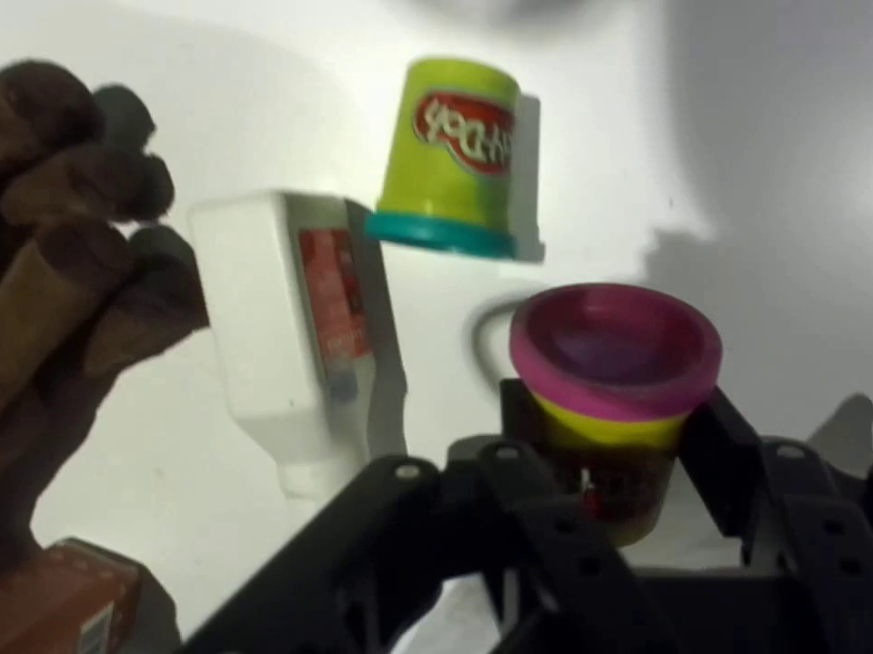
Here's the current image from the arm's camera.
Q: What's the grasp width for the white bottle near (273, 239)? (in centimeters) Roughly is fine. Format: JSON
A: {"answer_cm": 5}
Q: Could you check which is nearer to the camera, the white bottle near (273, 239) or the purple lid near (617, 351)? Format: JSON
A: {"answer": "purple lid"}
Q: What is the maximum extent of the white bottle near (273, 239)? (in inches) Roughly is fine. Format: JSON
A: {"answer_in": 4}
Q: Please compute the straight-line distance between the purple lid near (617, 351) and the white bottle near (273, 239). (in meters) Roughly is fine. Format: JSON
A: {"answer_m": 0.11}
